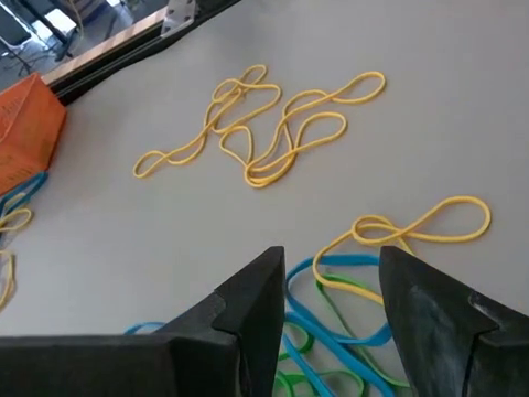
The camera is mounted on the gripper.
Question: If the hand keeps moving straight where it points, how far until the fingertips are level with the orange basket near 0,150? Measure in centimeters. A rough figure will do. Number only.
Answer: 27

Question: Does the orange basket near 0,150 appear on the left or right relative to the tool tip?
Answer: left

